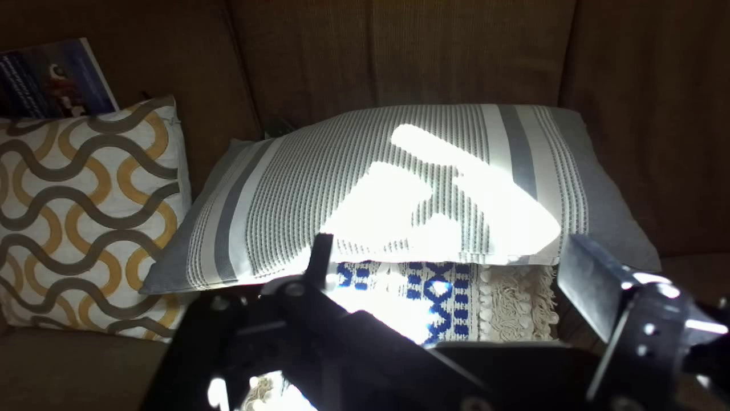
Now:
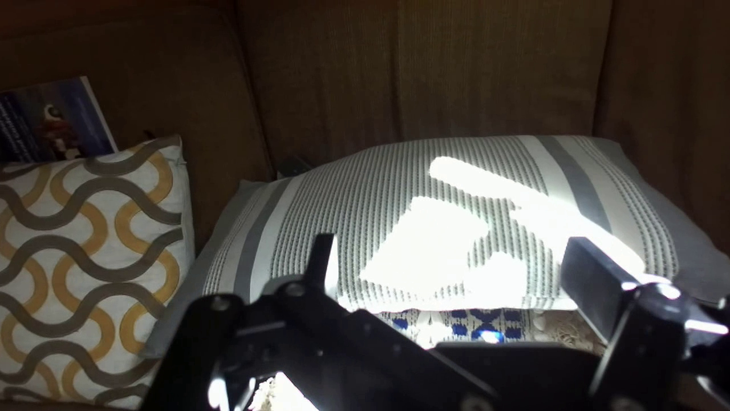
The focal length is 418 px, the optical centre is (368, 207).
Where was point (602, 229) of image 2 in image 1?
[529, 195]
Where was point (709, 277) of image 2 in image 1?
[615, 241]
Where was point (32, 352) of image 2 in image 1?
[52, 287]
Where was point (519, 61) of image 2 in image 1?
[487, 31]
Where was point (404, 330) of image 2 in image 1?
[365, 279]
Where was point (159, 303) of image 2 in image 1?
[159, 248]
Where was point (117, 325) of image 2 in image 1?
[123, 266]
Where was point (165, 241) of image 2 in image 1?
[163, 194]
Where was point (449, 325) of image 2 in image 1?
[405, 275]
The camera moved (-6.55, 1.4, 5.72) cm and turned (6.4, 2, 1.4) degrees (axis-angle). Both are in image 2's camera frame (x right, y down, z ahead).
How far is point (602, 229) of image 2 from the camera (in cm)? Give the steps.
Match in image 1: (529, 195)
Lens distortion: small
Without the rotation = (529, 195) rotated by (-6.4, -2, -1.4) degrees = (513, 238)
Disparity in x = 513 - 602 = -89 px
Pixels from centre = 513 - 368 = 145 px
Depth = (focal length * move right - pixels from centre * move ahead) / disparity = (418 * (-6.55) - 145 * 5.72) / (-89) = (-2737.9 - 829.4) / (-89) = -3567.3 / (-89) = 40.1 cm
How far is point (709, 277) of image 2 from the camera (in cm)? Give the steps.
Match in image 1: (615, 241)
Lens distortion: small
Without the rotation = (615, 241) rotated by (-6.4, -2, -1.4) degrees = (600, 282)
Disparity in x = 600 - 709 = -109 px
Pixels from centre = 600 - 368 = 232 px
Depth = (focal length * move right - pixels from centre * move ahead) / disparity = (418 * (-6.55) - 232 * 5.72) / (-109) = (-2737.9 - 1327.04) / (-109) = -4064.94 / (-109) = 37.3 cm
